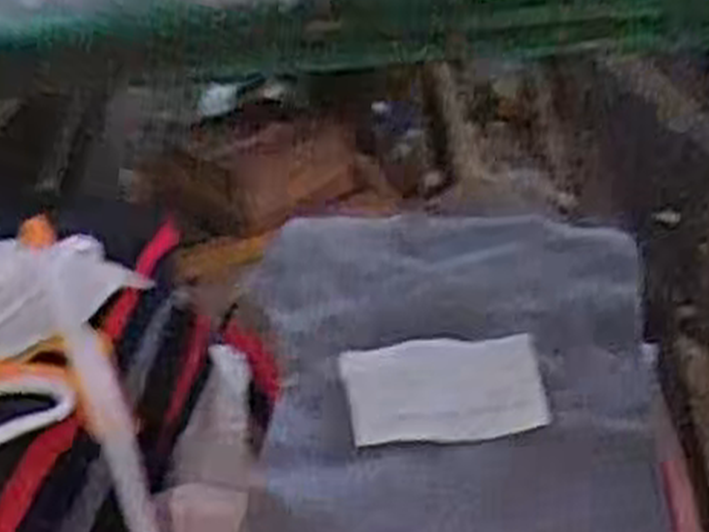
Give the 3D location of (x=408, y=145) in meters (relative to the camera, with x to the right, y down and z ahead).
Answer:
(0.111, -0.243, 2.393)

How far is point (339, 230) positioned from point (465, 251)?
0.284ft

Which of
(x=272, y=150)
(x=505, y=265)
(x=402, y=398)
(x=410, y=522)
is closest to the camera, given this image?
(x=410, y=522)

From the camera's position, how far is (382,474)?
1.883 feet

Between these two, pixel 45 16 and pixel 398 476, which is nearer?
pixel 398 476

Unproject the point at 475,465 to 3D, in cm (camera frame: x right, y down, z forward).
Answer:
(6.2, 10.1, 57.2)

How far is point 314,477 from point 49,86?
1320mm

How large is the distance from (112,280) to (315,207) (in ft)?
5.249

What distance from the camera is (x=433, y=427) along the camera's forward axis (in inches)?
23.70

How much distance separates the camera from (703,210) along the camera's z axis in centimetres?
194.8

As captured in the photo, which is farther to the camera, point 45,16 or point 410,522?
point 45,16

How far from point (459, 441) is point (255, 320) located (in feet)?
0.539

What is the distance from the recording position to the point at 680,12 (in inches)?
63.43

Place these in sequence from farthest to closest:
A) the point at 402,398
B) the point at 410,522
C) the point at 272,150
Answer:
the point at 272,150, the point at 402,398, the point at 410,522

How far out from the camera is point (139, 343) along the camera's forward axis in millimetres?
710

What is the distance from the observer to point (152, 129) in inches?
75.05

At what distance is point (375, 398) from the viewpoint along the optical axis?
62.5 centimetres

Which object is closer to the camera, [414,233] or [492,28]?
[414,233]

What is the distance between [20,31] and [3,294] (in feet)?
3.325

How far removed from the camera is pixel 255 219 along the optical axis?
7.353 ft

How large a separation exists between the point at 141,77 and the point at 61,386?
1.167 m

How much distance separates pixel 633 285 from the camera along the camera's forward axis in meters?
0.690

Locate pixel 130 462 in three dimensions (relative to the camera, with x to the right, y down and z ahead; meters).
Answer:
(-0.133, 0.116, 0.667)
